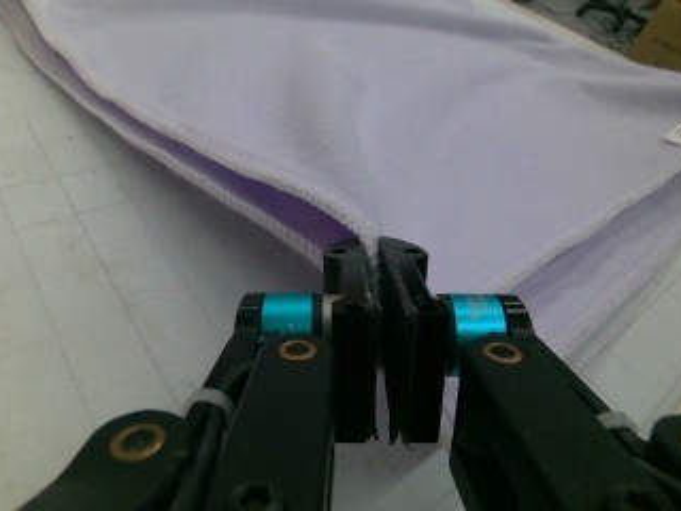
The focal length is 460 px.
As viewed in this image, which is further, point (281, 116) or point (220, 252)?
point (281, 116)

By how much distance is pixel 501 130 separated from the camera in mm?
264

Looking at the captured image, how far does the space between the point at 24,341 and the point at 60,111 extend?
0.12 metres

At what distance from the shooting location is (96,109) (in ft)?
0.65

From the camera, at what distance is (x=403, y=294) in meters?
0.08

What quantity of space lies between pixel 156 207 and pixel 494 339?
0.462 feet

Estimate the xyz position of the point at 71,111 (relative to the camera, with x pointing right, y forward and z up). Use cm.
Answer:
(-12.2, 20.4, 6.5)

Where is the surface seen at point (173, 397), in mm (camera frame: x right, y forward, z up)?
(-46, 125, -39)

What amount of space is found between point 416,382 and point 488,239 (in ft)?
0.42

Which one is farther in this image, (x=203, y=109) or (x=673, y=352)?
(x=203, y=109)

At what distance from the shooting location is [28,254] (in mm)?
146

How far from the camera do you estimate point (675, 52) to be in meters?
2.28

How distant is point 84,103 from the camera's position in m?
0.20

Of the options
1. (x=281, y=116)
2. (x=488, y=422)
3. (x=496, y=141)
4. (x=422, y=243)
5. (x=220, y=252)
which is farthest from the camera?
(x=496, y=141)

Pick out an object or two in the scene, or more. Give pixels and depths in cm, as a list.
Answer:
- towel [407,105]: 25.9 cm

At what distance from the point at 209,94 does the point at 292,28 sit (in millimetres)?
111

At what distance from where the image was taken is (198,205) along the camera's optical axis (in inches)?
7.05

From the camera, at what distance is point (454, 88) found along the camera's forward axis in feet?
0.94
